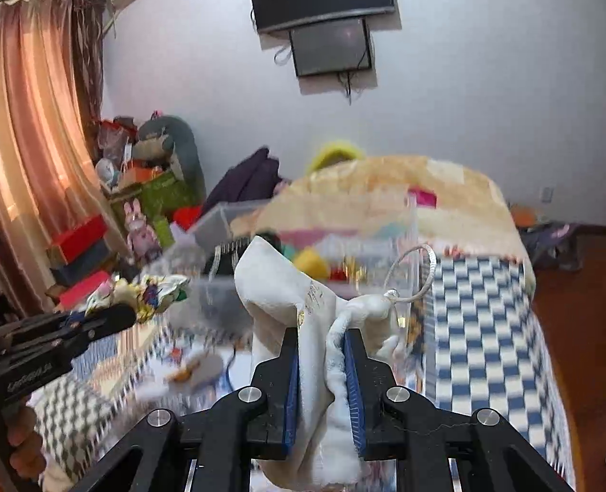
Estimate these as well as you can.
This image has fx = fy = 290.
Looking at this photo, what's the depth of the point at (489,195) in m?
0.7 metres.
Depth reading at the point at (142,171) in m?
1.5 metres.
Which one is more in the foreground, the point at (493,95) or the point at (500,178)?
The point at (493,95).
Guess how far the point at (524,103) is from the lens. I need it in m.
1.1 metres.
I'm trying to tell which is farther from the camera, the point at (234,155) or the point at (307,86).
The point at (234,155).
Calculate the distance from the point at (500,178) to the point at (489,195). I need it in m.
0.9 metres.
